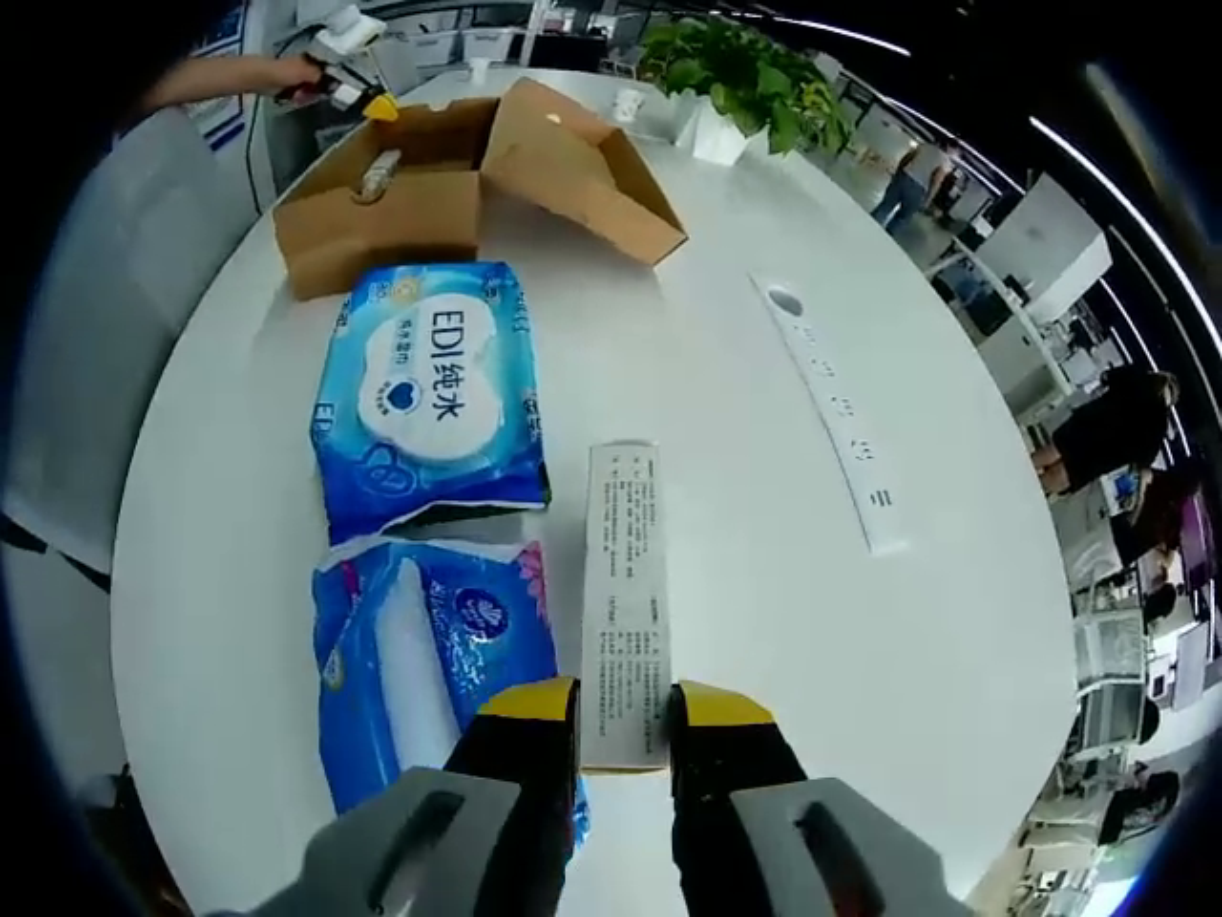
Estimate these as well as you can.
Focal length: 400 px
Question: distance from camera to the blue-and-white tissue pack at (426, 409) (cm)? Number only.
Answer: 16.9

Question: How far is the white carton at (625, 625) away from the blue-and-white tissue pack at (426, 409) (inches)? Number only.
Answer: 5.2

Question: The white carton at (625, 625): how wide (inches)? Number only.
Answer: 1.0

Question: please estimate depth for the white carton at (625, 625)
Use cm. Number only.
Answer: 12.0

